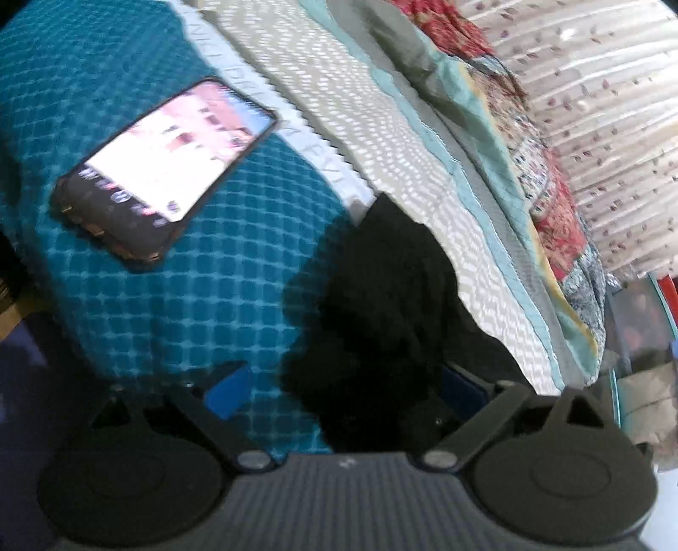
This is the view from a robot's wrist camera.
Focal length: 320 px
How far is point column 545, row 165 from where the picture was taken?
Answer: 706 millimeters.
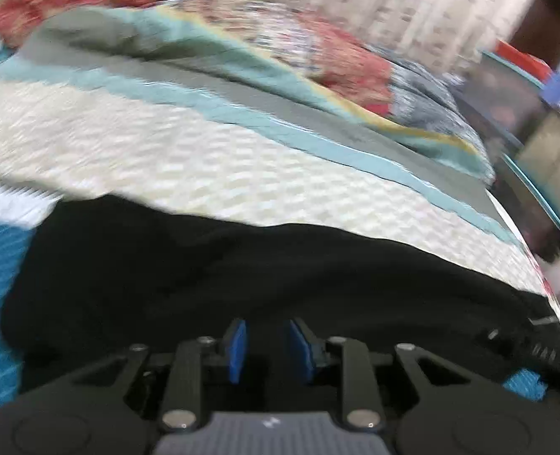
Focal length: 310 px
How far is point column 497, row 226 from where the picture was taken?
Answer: 711 millimeters.
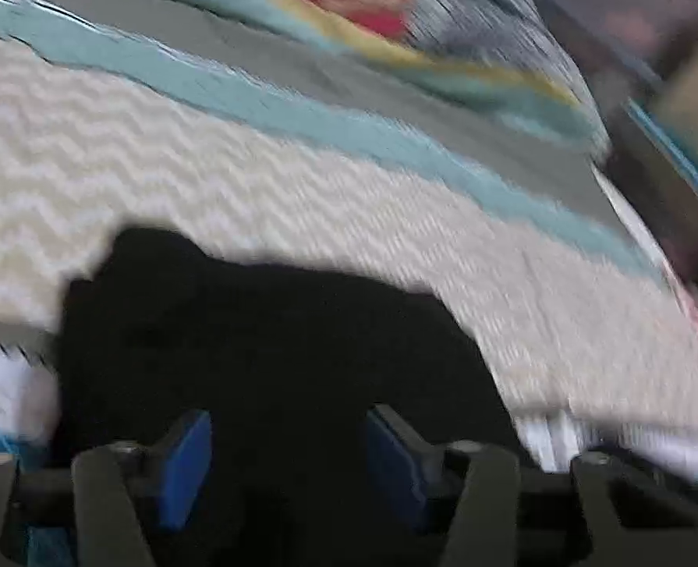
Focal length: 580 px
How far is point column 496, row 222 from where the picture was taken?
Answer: 621 millimeters.
